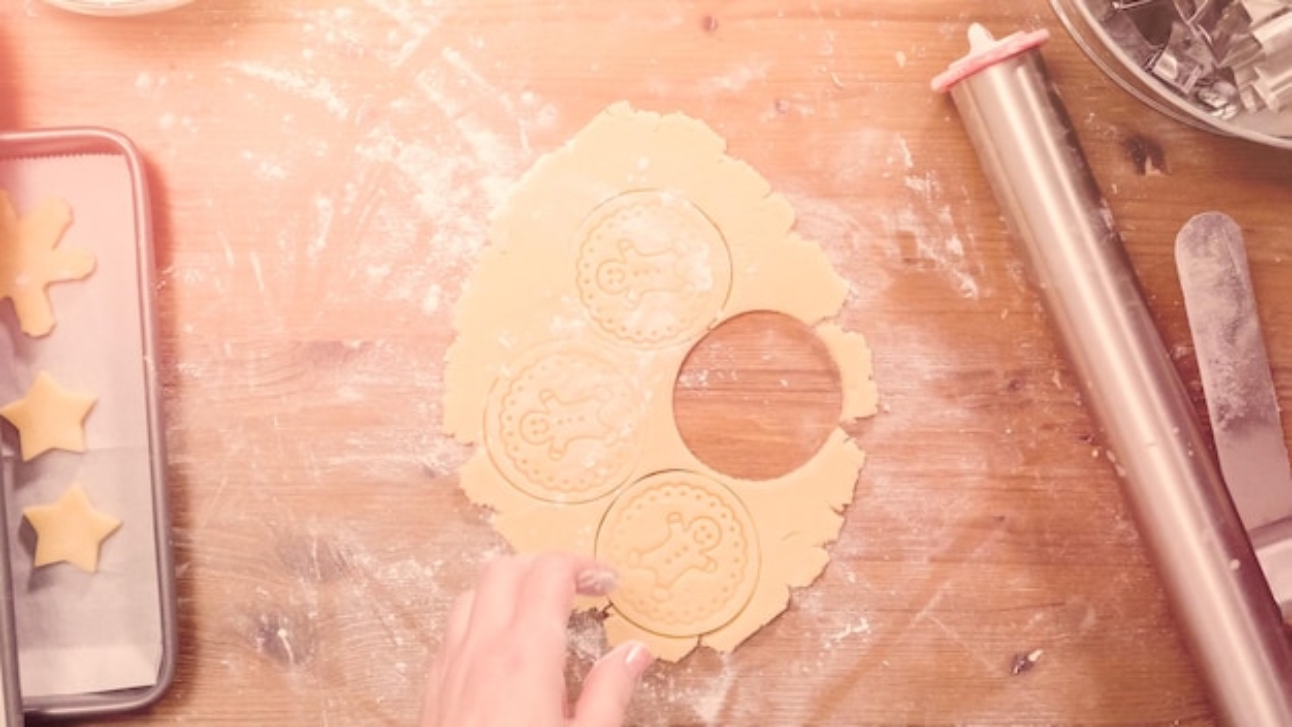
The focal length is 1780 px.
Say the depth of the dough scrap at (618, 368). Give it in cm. 79.9
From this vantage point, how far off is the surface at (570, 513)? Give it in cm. 79.0
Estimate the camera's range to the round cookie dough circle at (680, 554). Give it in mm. 787
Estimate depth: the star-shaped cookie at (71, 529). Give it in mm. 790
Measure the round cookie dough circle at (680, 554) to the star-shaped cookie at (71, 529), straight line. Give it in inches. 10.6
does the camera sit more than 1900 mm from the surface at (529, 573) No
